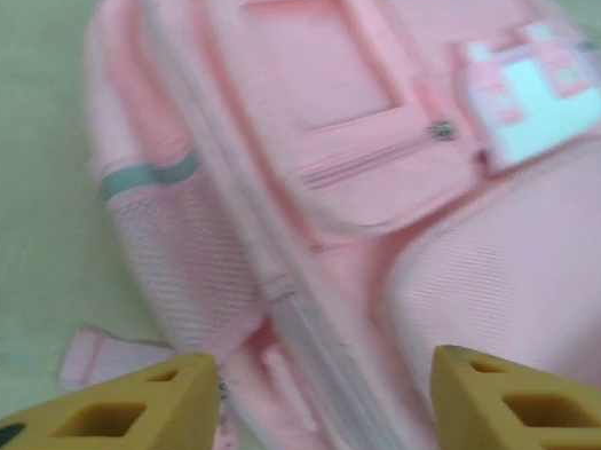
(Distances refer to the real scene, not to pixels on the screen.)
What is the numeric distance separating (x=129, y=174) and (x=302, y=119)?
0.080 metres

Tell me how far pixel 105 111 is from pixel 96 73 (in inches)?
0.77

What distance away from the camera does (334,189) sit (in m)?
0.195

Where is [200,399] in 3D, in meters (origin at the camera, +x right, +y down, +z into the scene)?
(-0.019, 0.032, 0.085)

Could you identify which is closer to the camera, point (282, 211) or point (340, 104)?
point (282, 211)

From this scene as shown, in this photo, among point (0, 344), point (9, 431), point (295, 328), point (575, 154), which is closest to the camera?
point (9, 431)

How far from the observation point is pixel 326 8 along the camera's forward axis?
246mm

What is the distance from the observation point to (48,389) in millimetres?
203

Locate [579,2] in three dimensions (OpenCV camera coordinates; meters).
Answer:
(0.296, -0.235, 0.447)

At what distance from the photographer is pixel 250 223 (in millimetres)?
189

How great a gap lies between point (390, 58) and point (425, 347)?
0.492 feet

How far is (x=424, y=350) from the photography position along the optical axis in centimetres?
18.0

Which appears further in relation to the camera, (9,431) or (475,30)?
(475,30)

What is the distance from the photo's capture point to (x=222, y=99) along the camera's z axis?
203mm

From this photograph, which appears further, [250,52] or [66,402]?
[250,52]

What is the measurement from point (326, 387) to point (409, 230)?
81 millimetres

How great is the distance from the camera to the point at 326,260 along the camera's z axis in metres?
0.194

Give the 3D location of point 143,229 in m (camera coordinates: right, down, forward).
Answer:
(-0.064, 0.002, 0.186)

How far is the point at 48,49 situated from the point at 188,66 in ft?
0.427

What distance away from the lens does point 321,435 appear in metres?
0.187

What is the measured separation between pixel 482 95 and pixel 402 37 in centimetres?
5.6

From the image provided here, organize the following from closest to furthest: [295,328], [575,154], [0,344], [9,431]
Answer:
[9,431] < [295,328] < [0,344] < [575,154]

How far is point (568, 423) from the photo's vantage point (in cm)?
6.9
